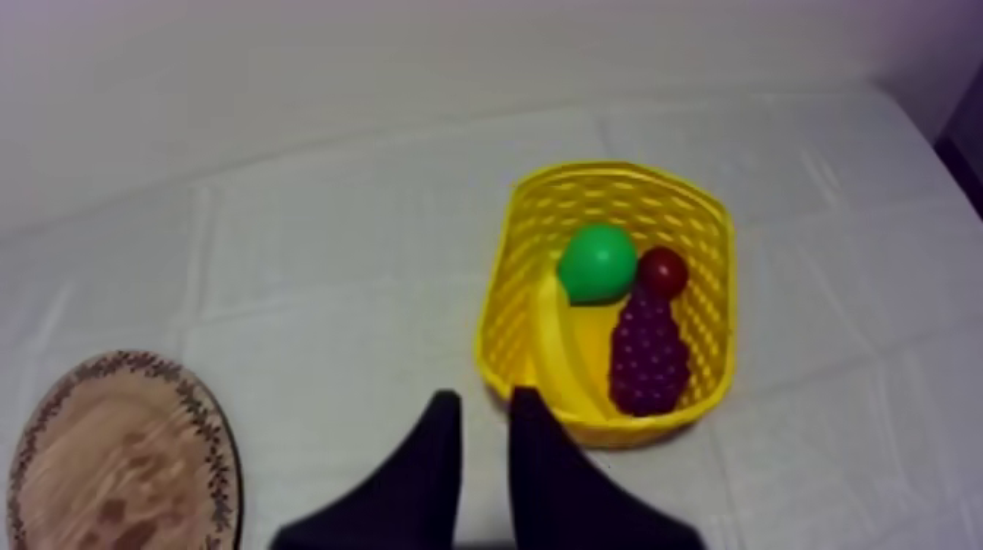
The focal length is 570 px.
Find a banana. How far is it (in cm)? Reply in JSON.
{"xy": [559, 344], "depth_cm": 44.8}
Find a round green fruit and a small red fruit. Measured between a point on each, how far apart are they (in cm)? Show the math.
Round green fruit: at (599, 264), depth ≈ 46.6 cm
Small red fruit: at (661, 274), depth ≈ 46.8 cm
Difference across the image ≈ 5.5 cm
Depth difference = 46.8 - 46.6 = 0.2 cm
Distance = √(difference across the image² + depth difference²) = √(5.5² + 0.2²) = 5.5 cm
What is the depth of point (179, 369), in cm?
46.4
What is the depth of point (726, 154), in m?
0.590
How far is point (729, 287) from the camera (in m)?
0.389
